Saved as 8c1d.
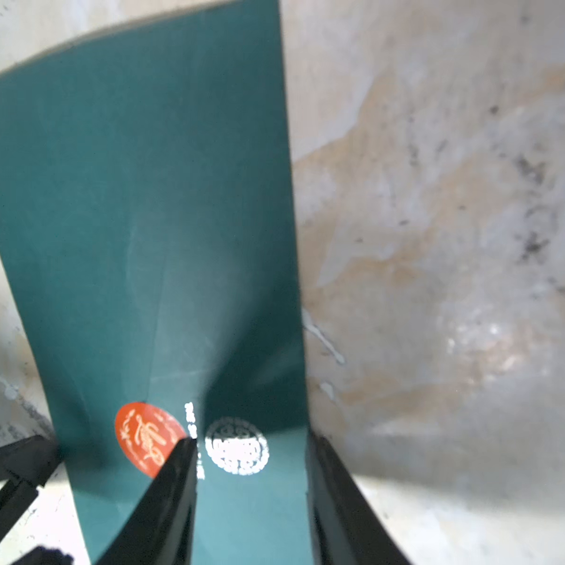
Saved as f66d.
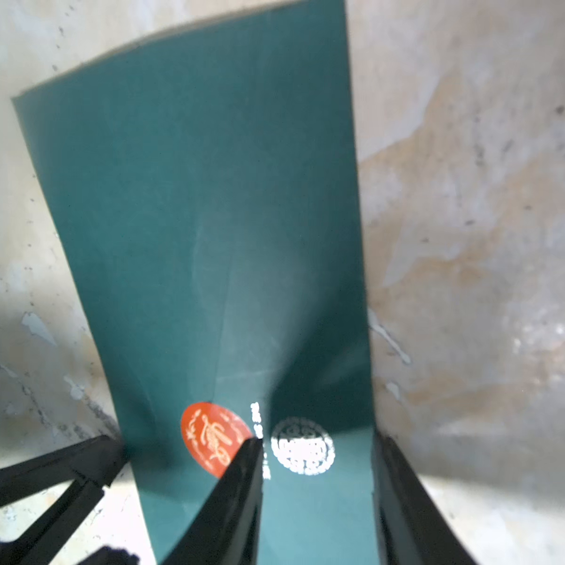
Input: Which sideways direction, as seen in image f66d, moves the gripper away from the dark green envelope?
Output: right
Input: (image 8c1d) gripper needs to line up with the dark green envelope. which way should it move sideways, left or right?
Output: left
